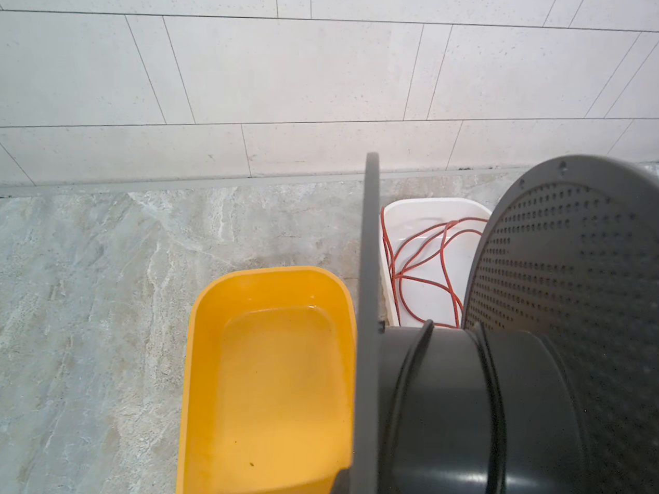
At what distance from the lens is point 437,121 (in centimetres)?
54.6

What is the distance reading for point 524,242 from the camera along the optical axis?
0.128m

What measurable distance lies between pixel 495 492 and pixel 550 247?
7.2 centimetres

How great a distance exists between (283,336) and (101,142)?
36.1 centimetres

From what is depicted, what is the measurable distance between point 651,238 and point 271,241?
44.5 cm

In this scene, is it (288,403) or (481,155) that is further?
(481,155)

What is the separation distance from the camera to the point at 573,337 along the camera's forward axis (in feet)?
0.307

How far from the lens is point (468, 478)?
0.279ft

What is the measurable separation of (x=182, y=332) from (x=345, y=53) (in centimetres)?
37.3

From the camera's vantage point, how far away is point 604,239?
85 millimetres

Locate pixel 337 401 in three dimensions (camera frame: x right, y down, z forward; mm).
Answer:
(10, 158, 365)

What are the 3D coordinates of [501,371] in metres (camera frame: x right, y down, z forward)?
(0.053, 0.036, 0.100)

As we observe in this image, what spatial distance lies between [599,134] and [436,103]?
12.69 inches

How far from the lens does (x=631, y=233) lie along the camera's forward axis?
7.7 cm

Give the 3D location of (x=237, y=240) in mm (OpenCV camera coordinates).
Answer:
(-122, -5, 488)

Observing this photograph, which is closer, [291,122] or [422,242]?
[422,242]

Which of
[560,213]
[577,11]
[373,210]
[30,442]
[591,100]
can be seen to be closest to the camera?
[373,210]

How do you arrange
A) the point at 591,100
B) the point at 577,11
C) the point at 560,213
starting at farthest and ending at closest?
the point at 591,100 > the point at 577,11 > the point at 560,213

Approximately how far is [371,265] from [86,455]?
404mm

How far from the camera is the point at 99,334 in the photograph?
1.342 feet

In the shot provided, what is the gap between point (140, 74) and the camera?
45.9 centimetres

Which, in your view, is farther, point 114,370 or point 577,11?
point 577,11

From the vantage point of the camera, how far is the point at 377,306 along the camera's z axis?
0.219 ft
